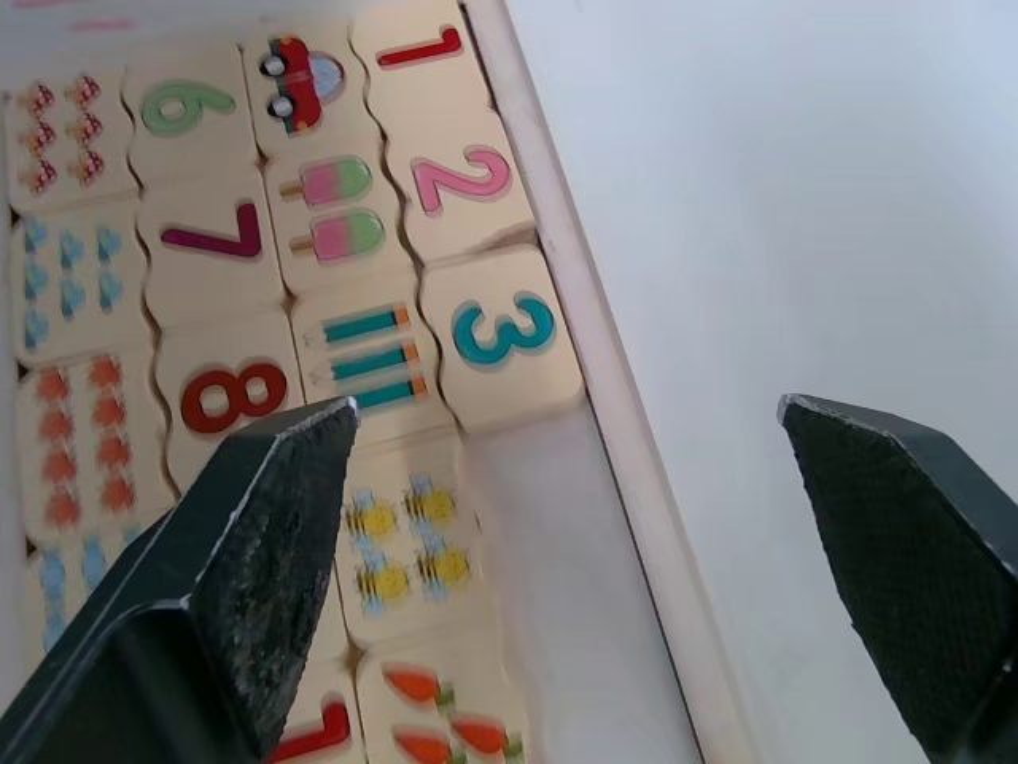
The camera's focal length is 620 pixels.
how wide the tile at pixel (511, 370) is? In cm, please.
Looks like 2.7 cm.
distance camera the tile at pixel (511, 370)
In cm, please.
The tile at pixel (511, 370) sits about 12.7 cm away.
